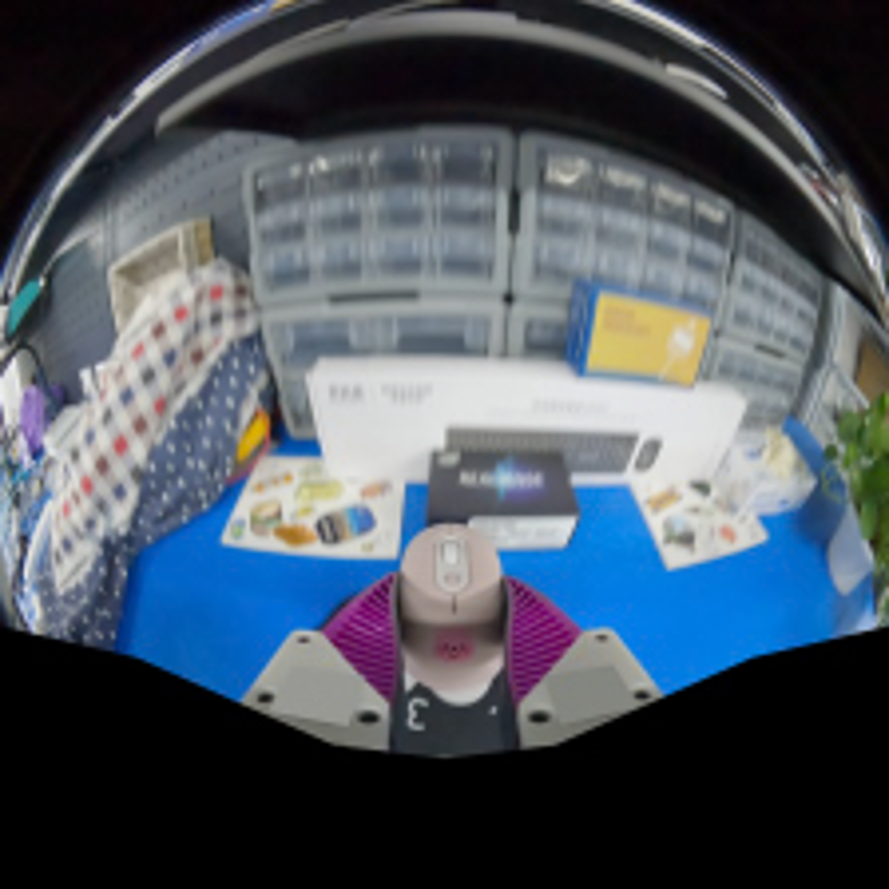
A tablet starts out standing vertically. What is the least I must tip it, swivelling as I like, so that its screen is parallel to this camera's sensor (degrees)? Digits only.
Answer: 38
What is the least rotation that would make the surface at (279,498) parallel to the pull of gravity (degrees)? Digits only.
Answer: 90
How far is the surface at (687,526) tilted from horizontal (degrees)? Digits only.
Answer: 0
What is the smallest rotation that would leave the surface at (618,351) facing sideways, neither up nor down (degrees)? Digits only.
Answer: 1
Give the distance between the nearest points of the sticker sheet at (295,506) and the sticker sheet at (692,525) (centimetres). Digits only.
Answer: 28.0
